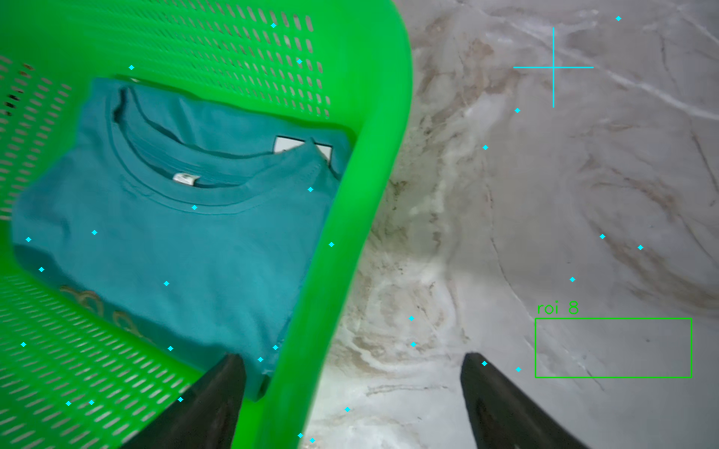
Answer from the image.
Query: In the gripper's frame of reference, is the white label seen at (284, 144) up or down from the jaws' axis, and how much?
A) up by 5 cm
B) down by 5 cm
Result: A
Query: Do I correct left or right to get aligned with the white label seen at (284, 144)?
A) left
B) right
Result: A
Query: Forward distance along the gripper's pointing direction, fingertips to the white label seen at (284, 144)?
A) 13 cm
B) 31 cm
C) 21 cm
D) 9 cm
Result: A
